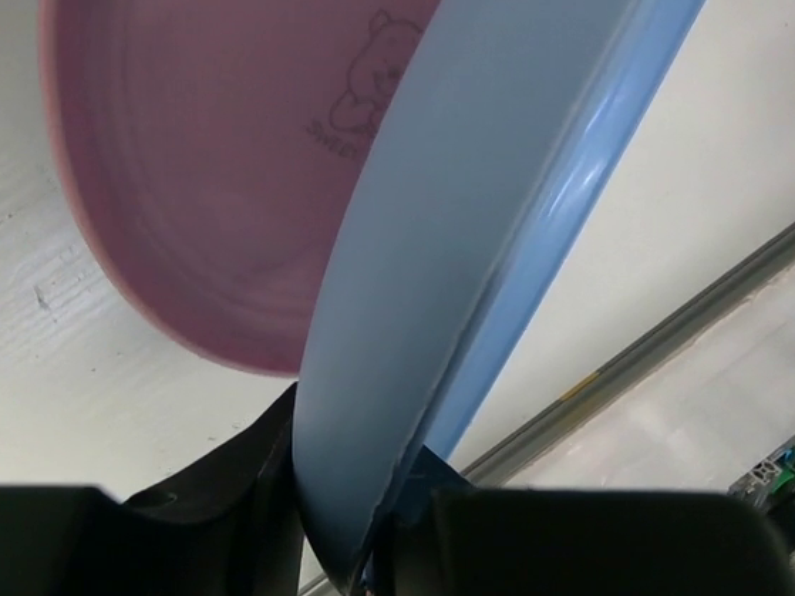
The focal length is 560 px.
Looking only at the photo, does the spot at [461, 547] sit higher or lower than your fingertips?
lower

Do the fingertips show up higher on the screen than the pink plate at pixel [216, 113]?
no

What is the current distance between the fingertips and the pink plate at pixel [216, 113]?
~3.3 inches

